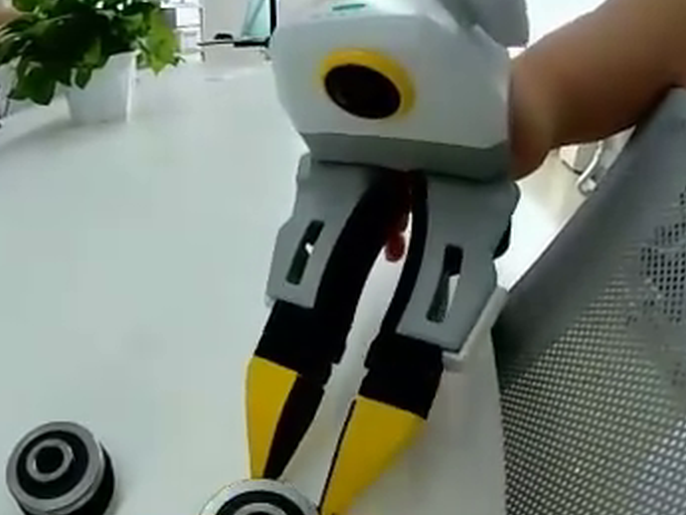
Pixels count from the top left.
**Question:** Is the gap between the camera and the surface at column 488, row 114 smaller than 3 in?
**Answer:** no

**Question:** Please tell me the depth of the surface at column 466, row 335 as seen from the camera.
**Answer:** Somewhere near 4.9 in.

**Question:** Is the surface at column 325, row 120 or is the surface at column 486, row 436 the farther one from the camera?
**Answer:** The surface at column 486, row 436, by depth.

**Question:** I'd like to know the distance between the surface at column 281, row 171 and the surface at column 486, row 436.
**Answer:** I'd say 12.8 in.

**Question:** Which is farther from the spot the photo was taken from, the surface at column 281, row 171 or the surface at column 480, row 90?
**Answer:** The surface at column 281, row 171 lies farther out.

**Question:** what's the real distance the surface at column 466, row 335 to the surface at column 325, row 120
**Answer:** Straight line: 3.1 in.

